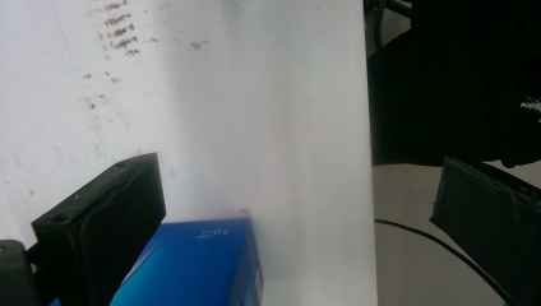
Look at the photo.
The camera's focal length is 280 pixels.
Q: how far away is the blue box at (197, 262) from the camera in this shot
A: Roughly 261 millimetres
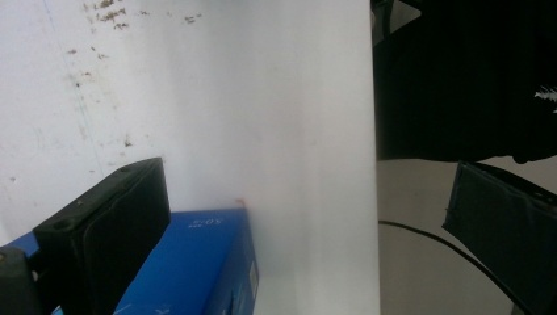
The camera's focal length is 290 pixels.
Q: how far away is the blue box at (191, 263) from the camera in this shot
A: Roughly 234 millimetres
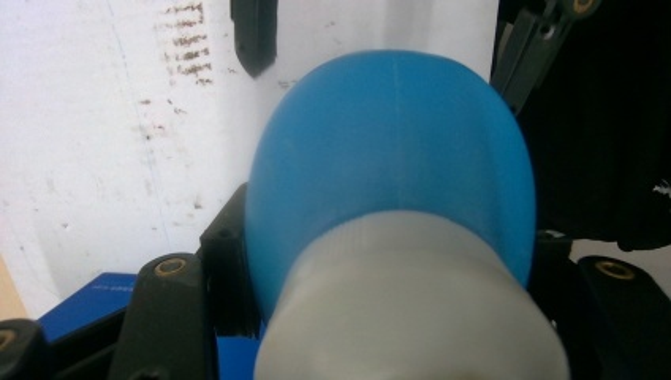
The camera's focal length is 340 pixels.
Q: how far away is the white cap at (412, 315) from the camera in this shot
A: Roughly 55 millimetres
